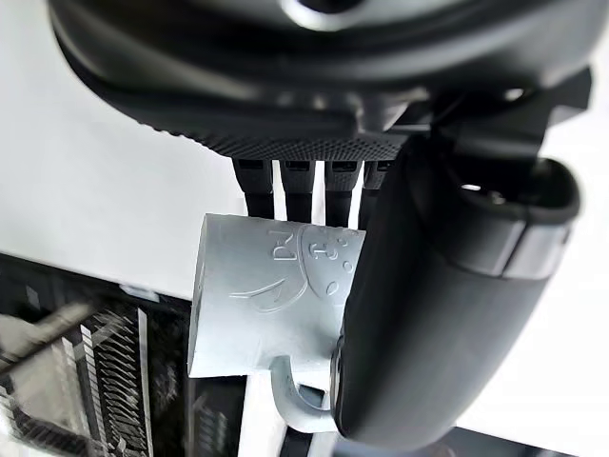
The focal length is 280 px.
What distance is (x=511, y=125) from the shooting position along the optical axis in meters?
0.046

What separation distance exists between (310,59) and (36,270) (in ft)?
2.030

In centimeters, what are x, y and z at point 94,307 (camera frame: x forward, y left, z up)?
(44.6, 35.2, -10.3)

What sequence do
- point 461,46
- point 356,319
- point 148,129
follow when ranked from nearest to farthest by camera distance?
1. point 461,46
2. point 356,319
3. point 148,129

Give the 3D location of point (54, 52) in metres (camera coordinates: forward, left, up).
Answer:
(0.317, 0.301, 0.216)

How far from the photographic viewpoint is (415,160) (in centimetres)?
4.7

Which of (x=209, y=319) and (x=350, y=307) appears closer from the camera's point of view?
(x=350, y=307)

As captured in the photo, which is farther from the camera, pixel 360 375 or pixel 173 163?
pixel 173 163

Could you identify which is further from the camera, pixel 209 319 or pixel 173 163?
pixel 173 163

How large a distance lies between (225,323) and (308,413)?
41 millimetres

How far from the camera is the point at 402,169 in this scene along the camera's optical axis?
0.161 ft

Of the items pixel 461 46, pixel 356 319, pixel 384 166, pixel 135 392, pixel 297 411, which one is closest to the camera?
pixel 461 46

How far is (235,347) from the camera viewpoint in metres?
0.101

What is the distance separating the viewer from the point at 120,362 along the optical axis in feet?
1.647

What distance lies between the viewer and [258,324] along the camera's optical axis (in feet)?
0.334

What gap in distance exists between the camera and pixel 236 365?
4.11 inches

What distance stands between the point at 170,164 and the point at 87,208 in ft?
0.511

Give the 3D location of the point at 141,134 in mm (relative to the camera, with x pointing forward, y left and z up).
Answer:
(332, 207, 125)

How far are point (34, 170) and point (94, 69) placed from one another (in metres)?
0.487

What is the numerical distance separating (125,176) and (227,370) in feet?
1.155

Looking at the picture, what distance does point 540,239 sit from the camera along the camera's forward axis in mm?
41

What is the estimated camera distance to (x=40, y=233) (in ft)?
1.384

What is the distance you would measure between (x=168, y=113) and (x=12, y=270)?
640mm
